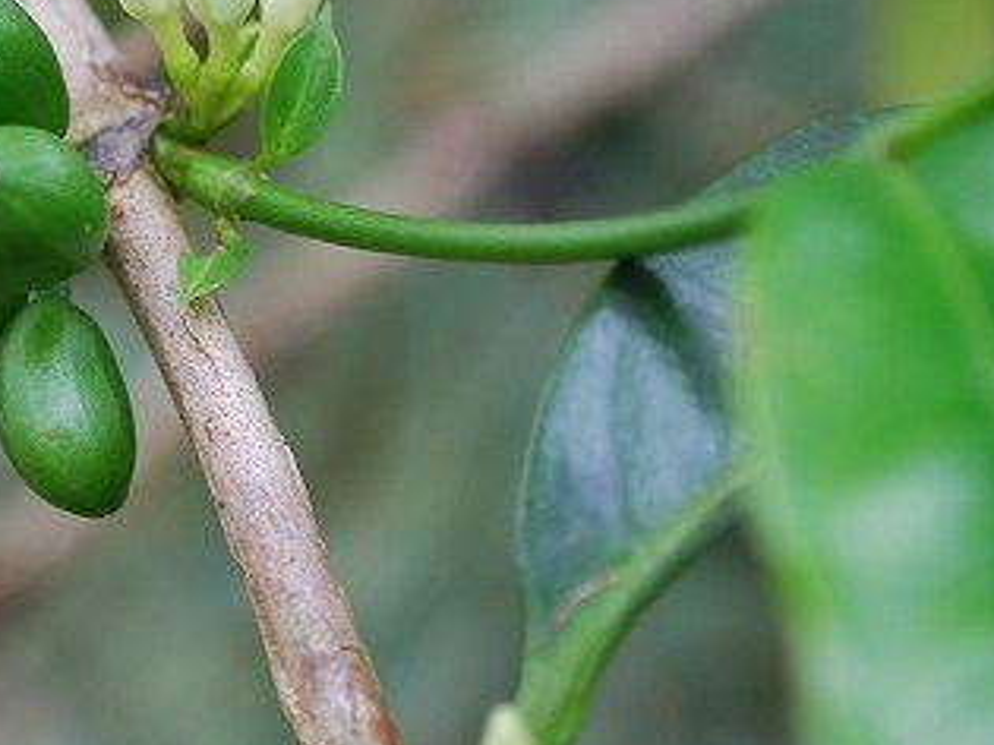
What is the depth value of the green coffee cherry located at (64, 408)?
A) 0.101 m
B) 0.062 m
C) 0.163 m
C
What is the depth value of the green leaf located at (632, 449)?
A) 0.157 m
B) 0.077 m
A
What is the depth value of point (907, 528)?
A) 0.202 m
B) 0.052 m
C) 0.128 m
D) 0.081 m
C
